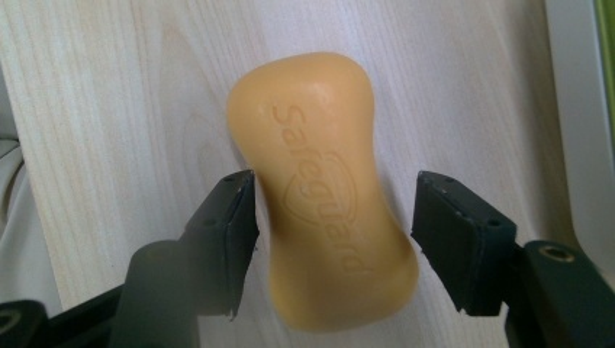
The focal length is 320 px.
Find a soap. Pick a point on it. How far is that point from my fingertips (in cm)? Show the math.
Where the fingertips would meet: at (331, 192), depth: about 11.2 cm
Soap: at (344, 268), depth: about 8.4 cm
Ahead = object depth - fingertip depth = 8.4 - 11.2 = -2.8 cm
Right of the fingertips: about 0.1 cm
Down from the fingertips: about 1.9 cm
Straight-line distance = sqrt(ahead^2 + right^2 + down^2) = sqrt((-2.8)^2 + 0.1^2 + 1.9^2) = 3.4 cm
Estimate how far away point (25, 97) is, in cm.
12.9
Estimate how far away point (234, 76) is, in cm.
12.8
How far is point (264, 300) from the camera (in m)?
0.12
